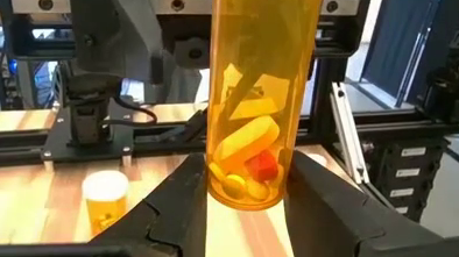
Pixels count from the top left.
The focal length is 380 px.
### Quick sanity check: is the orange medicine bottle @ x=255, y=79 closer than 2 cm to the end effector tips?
no

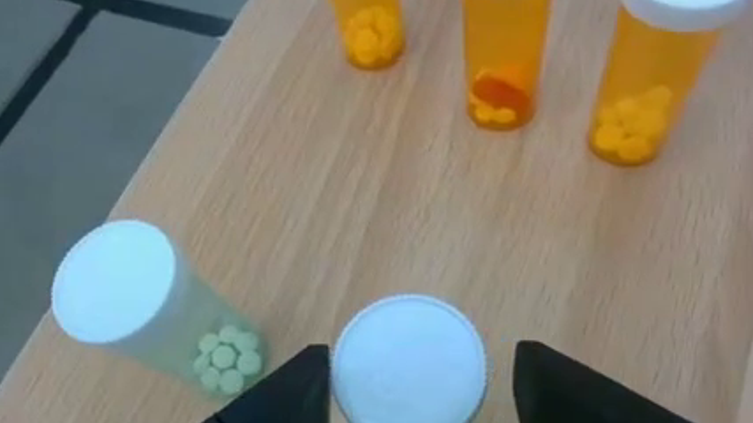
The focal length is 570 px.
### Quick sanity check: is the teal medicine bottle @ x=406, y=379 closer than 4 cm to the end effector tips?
yes

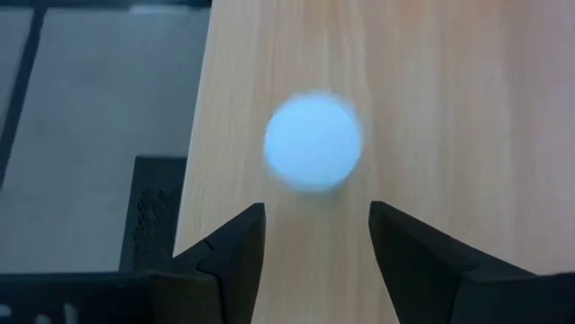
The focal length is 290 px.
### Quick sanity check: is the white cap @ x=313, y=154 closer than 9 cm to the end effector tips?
yes

